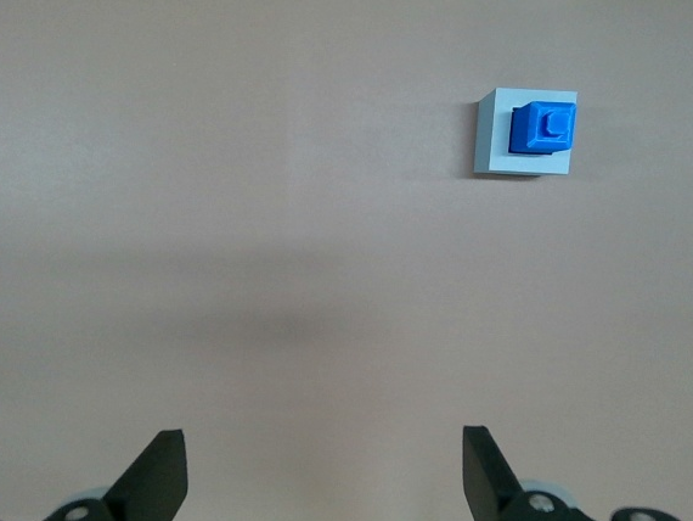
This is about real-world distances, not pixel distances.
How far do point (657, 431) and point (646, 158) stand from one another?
381mm

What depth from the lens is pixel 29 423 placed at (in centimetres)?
68.0

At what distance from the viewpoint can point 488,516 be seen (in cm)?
10.7

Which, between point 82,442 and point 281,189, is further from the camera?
point 82,442

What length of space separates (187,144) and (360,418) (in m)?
0.439

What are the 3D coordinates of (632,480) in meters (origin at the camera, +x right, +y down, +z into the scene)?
(0.413, 0.317, 0.657)

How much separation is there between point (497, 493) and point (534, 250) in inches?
22.11

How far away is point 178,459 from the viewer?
0.135m

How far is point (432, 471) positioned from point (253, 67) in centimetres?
60.4

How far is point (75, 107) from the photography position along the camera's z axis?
0.613 metres

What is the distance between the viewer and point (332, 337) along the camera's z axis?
2.112 feet

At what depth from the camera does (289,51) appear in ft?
1.947

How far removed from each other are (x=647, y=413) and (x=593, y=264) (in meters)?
0.231

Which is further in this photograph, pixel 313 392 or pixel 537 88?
pixel 313 392

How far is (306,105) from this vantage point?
602mm

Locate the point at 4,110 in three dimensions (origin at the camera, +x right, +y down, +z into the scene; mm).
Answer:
(-445, -196, 616)

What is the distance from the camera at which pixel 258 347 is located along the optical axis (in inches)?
25.57

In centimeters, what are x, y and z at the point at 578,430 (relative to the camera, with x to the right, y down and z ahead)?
(32.8, 24.1, 65.0)

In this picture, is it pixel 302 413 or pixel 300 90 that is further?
pixel 302 413

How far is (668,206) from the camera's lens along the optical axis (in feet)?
1.973

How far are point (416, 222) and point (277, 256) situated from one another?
0.190 meters
